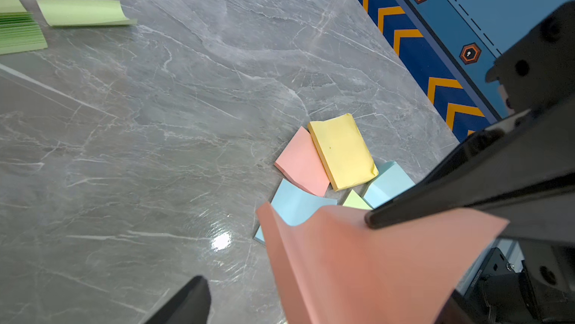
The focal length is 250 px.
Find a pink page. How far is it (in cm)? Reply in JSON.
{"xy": [298, 162], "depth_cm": 34.0}
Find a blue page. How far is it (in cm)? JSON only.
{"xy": [393, 181], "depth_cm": 37.7}
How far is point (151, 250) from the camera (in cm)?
22.9
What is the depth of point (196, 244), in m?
0.249
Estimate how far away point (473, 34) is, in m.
0.599
